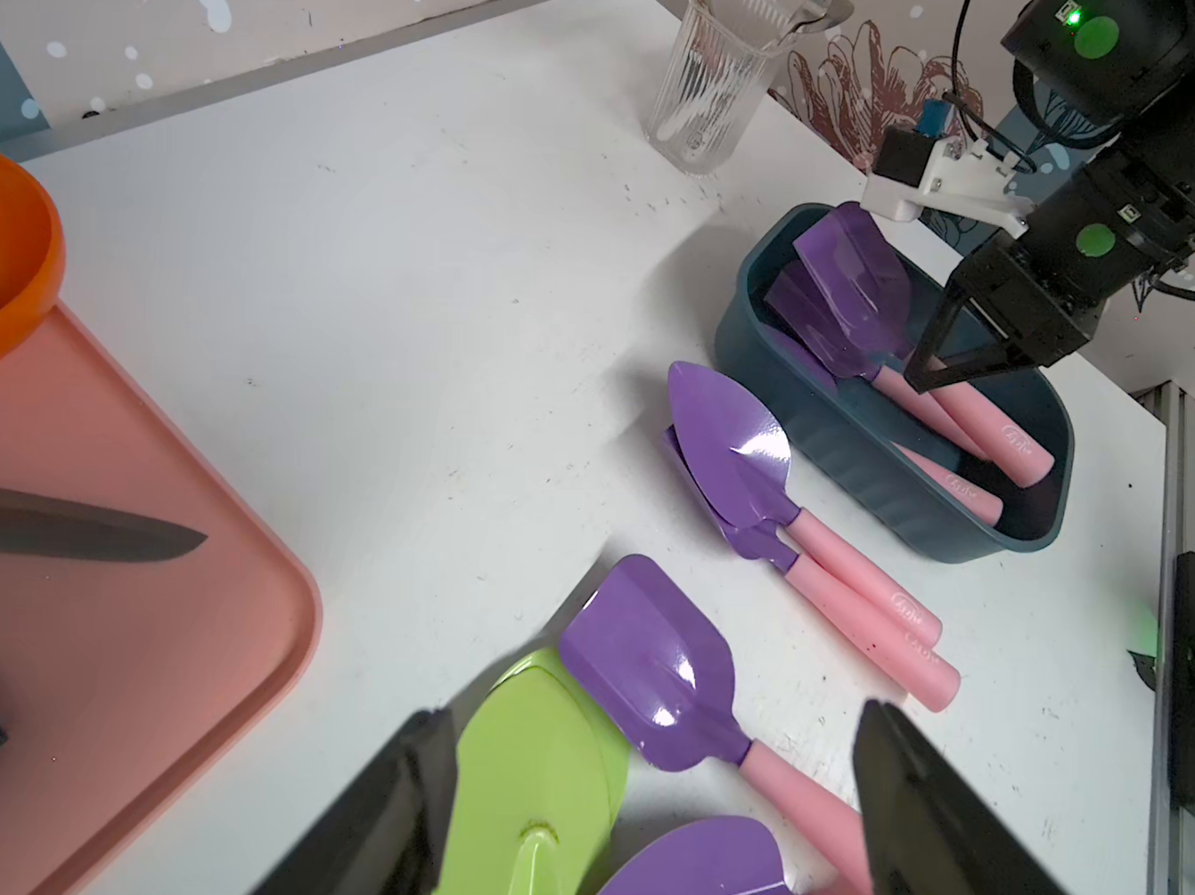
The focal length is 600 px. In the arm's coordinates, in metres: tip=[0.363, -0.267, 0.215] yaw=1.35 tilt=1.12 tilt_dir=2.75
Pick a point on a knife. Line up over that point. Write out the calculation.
Knife: at (44, 524)
Spot straight below the gripper: (502, 800)
Gap right in the picture ≈ -0.191 m
Gap up in the picture ≈ 0.083 m
Picture right, in the arm's axes = (cos(yaw), sin(yaw)) = (cos(1.35), sin(1.35)) = (0.219, 0.976)
Picture up, in the arm's axes = (-sin(yaw), cos(yaw)) = (-0.976, 0.219)
Move = gap right * picture right + gap up * picture up = -0.191 * (0.219, 0.976) + 0.083 * (-0.976, 0.219) = (-0.123, -0.168) m
Target = tip + move = (0.363, -0.267) + (-0.123, -0.168) = (0.240, -0.435) m
Length of the move = sqrt((-0.123)^2 + (-0.168)^2) = 0.208 m
Lined up to begin with (within 0.02 m)? 0.208 >= 0.02, so no
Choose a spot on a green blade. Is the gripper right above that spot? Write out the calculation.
Green blade: at (534, 755)
Spot straight below the gripper: (502, 800)
Gap right in the picture ≈ 0.011 m
Gap up in the picture ≈ 0.015 m
Picture right, in the arm's axes = (cos(yaw), sin(yaw)) = (cos(1.35), sin(1.35)) = (0.219, 0.976)
Picture up, in the arm's axes = (-sin(yaw), cos(yaw)) = (-0.976, 0.219)
Move = gap right * picture right + gap up * picture up = 0.011 * (0.219, 0.976) + 0.015 * (-0.976, 0.219) = (-0.012, 0.014) m
Target = tip + move = (0.363, -0.267) + (-0.012, 0.014) = (0.351, -0.253) m
Length of the move = sqrt((-0.012)^2 + 0.014^2) = 0.018 m
Lined up (within 0.02 m)? 0.018 < 0.02, so yes
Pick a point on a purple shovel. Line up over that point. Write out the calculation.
Purple shovel: at (645, 663)
Spot straight below the gripper: (502, 800)
Gap right in the picture ≈ 0.056 m
Gap up in the picture ≈ 0.051 m
Picture right, in the arm's axes = (cos(yaw), sin(yaw)) = (cos(1.35), sin(1.35)) = (0.219, 0.976)
Picture up, in the arm's axes = (-sin(yaw), cos(yaw)) = (-0.976, 0.219)
Move = gap right * picture right + gap up * picture up = 0.056 * (0.219, 0.976) + 0.051 * (-0.976, 0.219) = (-0.038, 0.066) m
Target = tip + move = (0.363, -0.267) + (-0.038, 0.066) = (0.325, -0.201) m
Length of the move = sqrt((-0.038)^2 + 0.066^2) = 0.076 m
Lined up to begin with (within 0.02 m)? 0.076 >= 0.02, so no
